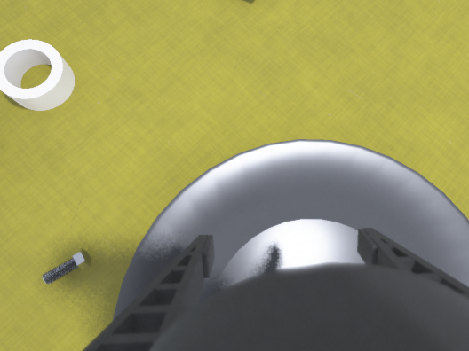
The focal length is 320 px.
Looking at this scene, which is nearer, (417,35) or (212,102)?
(212,102)

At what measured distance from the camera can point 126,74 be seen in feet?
0.86

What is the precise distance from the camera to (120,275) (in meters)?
0.22

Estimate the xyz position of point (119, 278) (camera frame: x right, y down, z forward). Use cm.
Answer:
(-8.0, 7.2, 22.4)

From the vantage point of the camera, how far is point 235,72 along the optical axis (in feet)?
0.87

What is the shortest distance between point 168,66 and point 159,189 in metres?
0.10

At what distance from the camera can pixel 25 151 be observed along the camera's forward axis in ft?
0.80

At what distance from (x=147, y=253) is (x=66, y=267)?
0.189 ft

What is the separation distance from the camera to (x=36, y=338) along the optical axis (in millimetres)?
213

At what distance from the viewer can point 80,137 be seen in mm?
248

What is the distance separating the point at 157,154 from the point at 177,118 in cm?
3.4

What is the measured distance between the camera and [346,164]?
0.753ft

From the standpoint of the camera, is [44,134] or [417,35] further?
[417,35]

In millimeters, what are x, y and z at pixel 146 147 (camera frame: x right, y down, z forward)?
(-67, -21, 248)

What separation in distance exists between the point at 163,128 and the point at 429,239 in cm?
21.8

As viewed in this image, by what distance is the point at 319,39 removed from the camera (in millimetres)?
277
